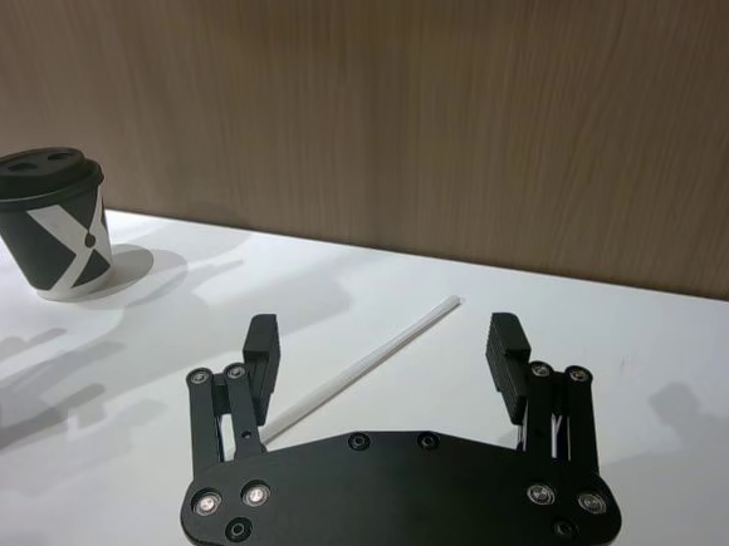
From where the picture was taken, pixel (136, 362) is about 0.334 m away.
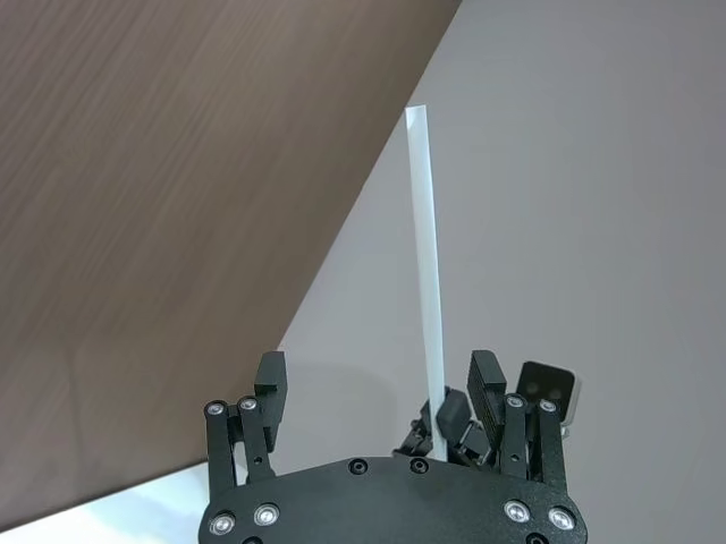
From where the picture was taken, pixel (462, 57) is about 0.867 m away.
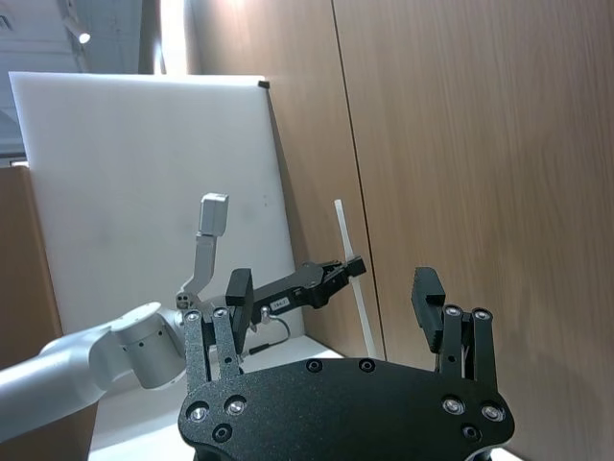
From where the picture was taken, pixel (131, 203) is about 0.872 m away.
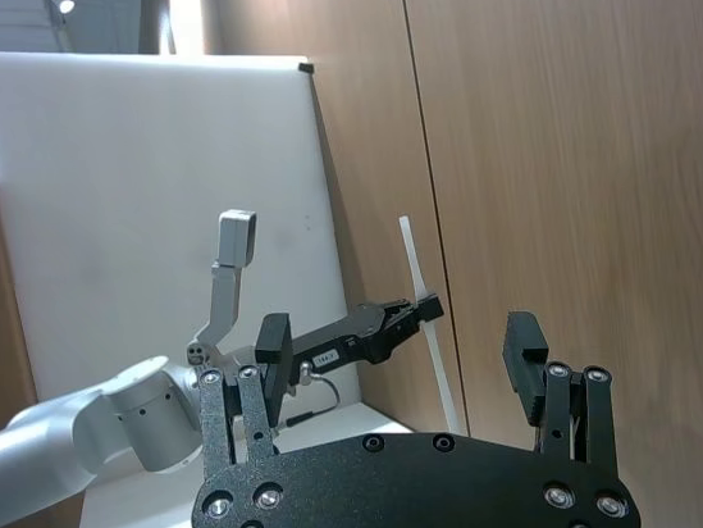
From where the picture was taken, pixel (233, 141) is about 0.951 m away.
